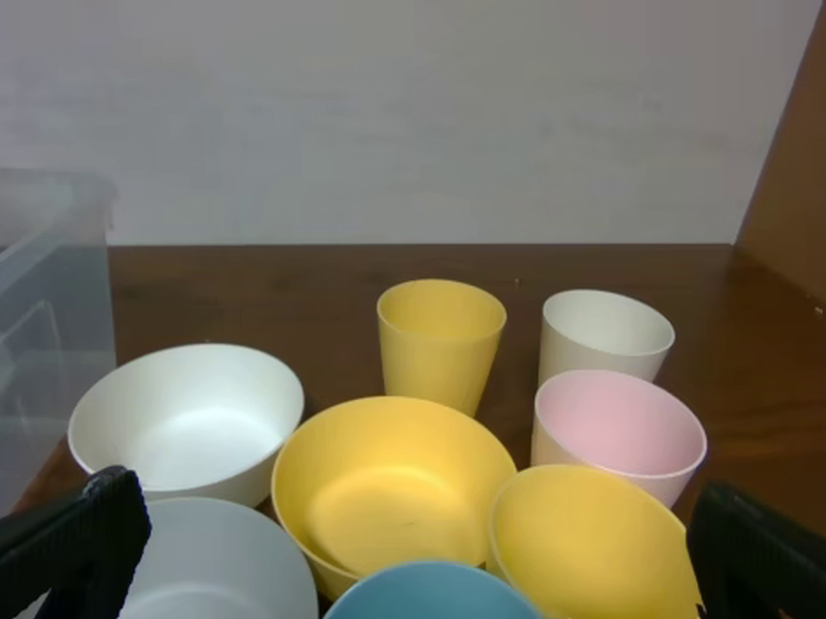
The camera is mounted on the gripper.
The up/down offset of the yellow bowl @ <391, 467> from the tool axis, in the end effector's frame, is 15.0 cm down.
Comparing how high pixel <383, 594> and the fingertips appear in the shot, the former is lower.
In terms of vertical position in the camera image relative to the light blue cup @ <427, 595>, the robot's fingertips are further up.
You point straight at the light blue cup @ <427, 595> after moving 0.6 cm right and 9.7 cm down.
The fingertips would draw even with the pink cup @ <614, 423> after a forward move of 18.4 cm.
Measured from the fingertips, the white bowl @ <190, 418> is 29.6 cm away.
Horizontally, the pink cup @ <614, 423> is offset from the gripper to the right.
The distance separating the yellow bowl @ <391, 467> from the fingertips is 24.6 cm.
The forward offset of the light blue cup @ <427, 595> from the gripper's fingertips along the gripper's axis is 6.4 cm.
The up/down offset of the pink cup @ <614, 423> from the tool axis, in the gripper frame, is 11.0 cm down.
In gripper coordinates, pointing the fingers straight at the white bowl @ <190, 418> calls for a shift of 13.8 cm left and 13.6 cm down.
